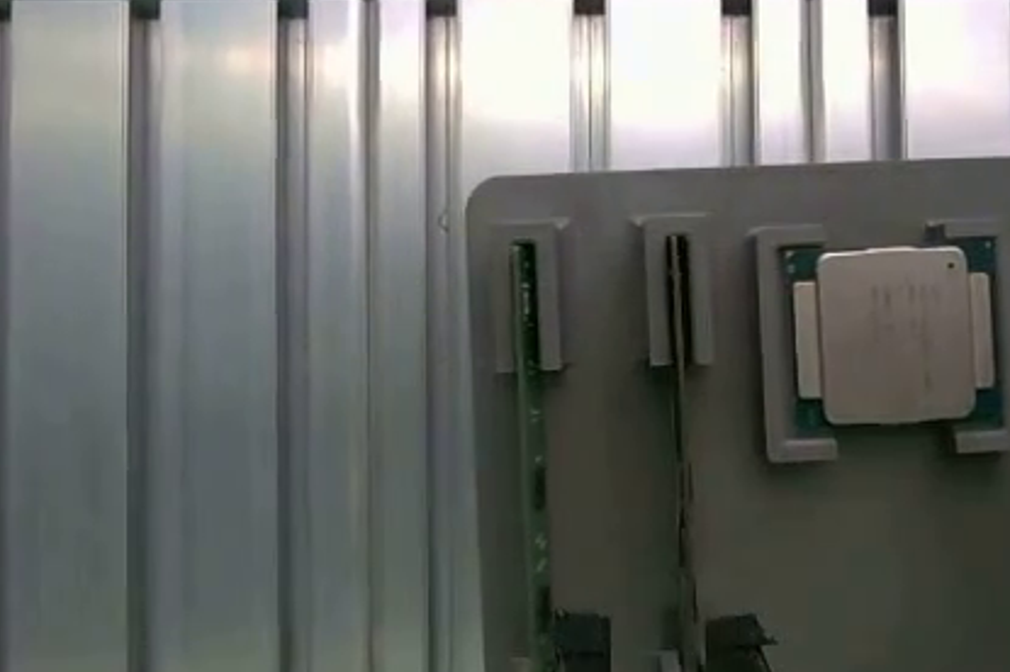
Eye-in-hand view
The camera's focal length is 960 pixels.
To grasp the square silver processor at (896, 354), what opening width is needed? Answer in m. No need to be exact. ~0.04 m
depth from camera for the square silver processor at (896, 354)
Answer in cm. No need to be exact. ~24 cm
